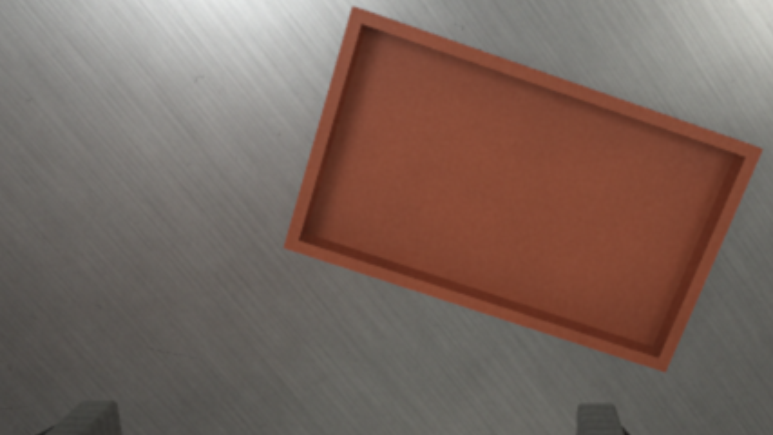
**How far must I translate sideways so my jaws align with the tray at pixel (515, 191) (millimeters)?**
33 mm to the right

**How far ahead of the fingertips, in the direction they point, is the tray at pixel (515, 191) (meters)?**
0.184 m

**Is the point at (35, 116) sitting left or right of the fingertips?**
Left

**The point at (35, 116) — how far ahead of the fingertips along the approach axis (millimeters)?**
190 mm

